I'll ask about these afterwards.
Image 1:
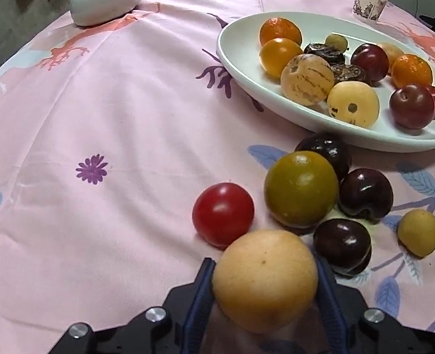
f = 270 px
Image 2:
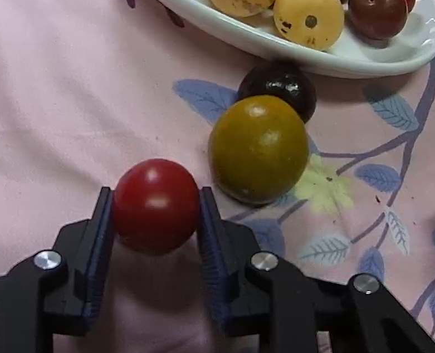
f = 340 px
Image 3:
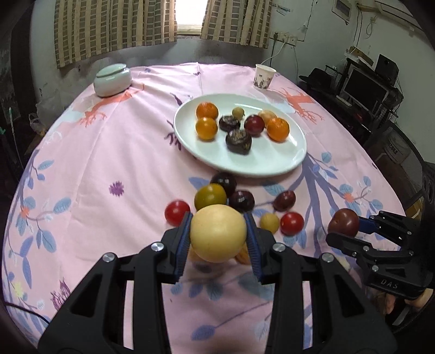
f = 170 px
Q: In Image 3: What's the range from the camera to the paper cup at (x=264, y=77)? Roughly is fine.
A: 18 inches
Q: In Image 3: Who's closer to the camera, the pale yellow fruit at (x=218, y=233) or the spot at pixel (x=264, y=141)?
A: the pale yellow fruit at (x=218, y=233)
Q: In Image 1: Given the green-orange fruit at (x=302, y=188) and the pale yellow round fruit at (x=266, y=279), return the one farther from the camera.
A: the green-orange fruit
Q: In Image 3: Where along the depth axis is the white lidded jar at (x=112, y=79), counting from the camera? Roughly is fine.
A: 15 inches
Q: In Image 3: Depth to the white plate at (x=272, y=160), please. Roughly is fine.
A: 11 inches
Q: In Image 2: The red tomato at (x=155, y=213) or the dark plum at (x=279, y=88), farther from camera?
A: the dark plum
